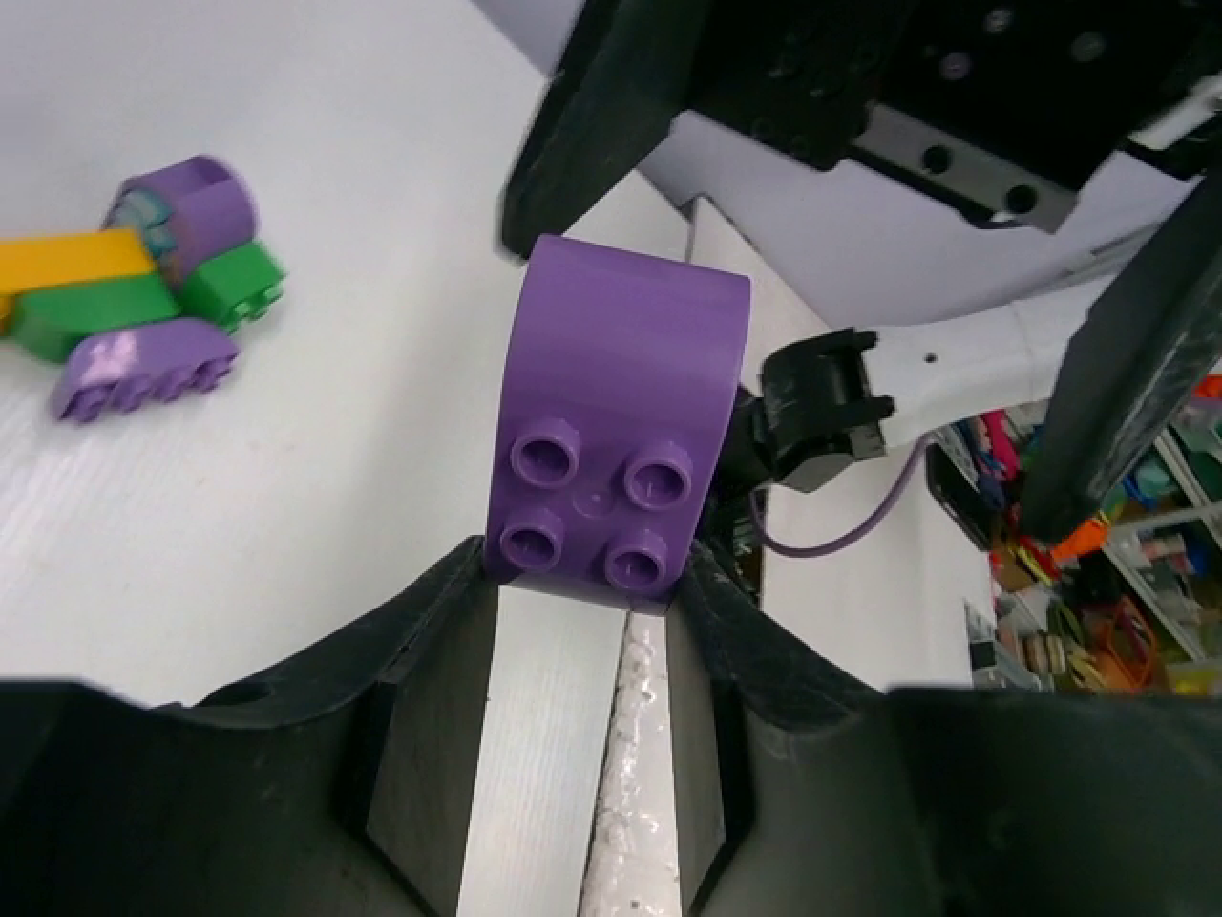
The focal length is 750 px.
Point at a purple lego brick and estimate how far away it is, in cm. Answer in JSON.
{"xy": [631, 342], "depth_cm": 9.9}
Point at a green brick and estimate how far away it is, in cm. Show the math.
Position in the image: (231, 287)
Edges: (186, 313), (277, 267)
Span in pixels = √((277 − 186)² + (313 − 267)²) = 102 px
Real span ≈ 3.9 cm
Depth = focal length × real span ÷ span in pixels = 750 × 3.9 ÷ 102 = 28.7 cm
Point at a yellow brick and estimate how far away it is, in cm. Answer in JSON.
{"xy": [111, 253], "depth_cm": 27.5}
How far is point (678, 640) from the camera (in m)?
0.11
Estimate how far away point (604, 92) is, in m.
0.12
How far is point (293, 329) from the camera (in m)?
0.36
